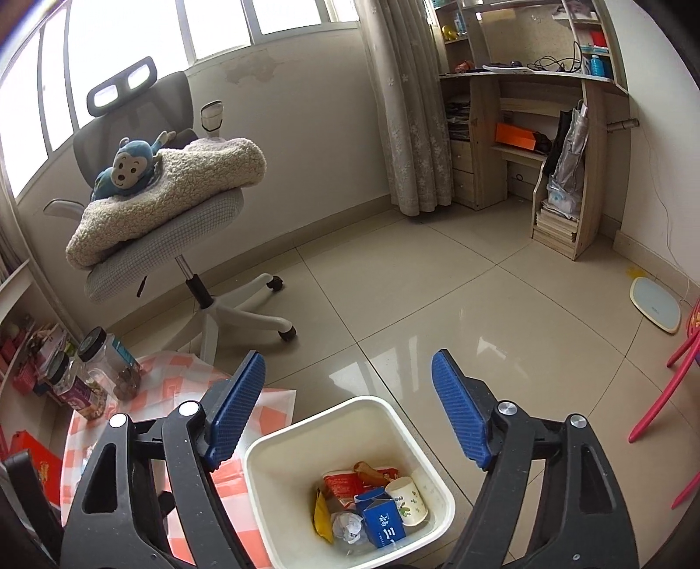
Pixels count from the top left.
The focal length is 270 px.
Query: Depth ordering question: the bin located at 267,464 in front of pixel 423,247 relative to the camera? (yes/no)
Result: Yes.
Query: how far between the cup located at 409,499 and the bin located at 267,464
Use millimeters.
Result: 241 mm.
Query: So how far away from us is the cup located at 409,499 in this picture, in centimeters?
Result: 33.9 cm.
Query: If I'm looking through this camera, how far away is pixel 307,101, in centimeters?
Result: 104.4 cm.
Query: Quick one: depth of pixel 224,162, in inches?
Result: 19.2 in.
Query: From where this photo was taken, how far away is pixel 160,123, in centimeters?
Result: 67.3 cm.
